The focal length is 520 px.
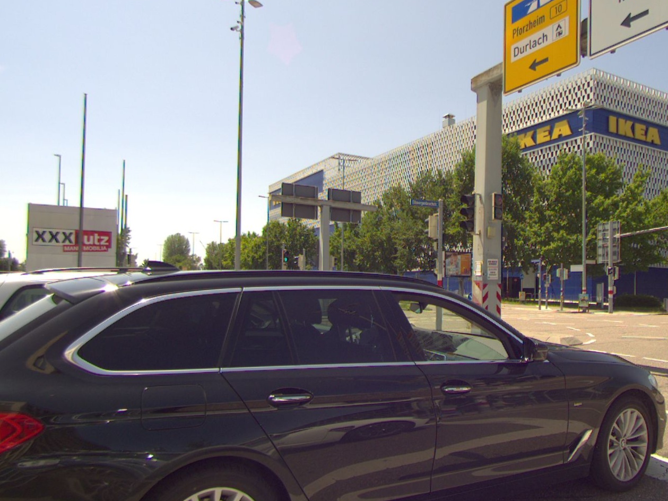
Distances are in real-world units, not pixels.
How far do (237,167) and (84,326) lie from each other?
22.0 m

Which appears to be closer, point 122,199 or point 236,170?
point 236,170

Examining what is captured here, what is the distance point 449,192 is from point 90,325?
66.9 m

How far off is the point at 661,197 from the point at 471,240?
5085 cm

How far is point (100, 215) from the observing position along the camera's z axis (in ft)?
114

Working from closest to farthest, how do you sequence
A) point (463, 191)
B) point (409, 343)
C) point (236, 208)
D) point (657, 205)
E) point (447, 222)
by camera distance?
point (409, 343) → point (463, 191) → point (236, 208) → point (657, 205) → point (447, 222)

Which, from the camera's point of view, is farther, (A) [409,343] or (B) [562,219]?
(B) [562,219]

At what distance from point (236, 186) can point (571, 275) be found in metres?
57.3

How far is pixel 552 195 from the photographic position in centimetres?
5164

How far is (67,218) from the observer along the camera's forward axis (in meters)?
34.1

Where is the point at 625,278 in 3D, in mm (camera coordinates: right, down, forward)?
(39649, 3706, 69063)

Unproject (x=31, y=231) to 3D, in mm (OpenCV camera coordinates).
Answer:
(-18622, -1075, 33330)

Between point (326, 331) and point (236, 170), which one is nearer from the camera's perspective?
point (326, 331)

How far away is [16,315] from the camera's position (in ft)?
7.88

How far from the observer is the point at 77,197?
29.2 meters

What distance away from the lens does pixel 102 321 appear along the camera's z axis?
2.31 meters

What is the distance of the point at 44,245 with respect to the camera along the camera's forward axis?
110ft

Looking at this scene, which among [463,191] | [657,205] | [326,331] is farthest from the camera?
[657,205]

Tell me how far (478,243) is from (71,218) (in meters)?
30.3

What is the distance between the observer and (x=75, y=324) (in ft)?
6.89

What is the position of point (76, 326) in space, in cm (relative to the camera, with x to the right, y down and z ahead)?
(-104, 30, 217)

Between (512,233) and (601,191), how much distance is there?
973cm

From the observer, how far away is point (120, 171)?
45435mm
